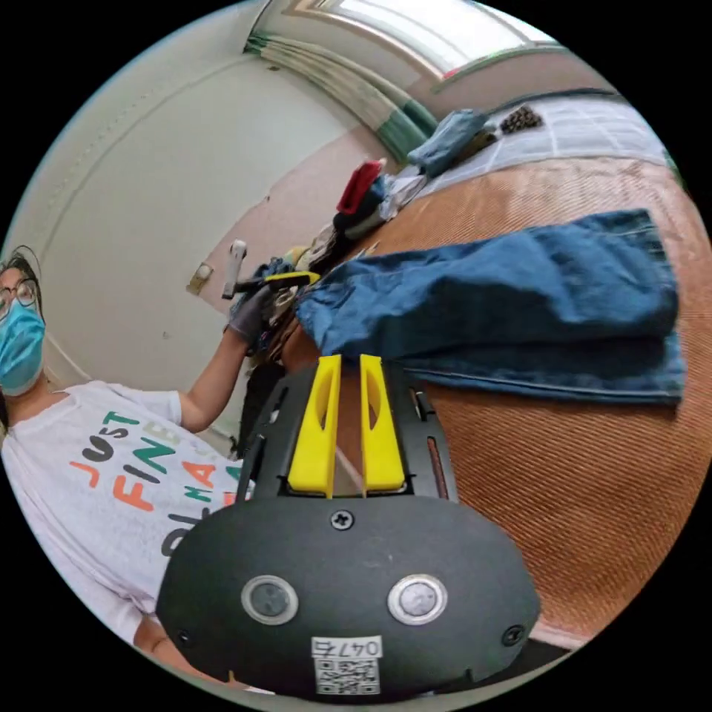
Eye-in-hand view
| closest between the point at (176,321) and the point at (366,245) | The point at (366,245). |
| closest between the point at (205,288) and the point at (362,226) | The point at (362,226). |
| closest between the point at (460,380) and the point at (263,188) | The point at (460,380). |
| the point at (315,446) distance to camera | 7 cm. |
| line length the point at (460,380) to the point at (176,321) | 137 cm. |
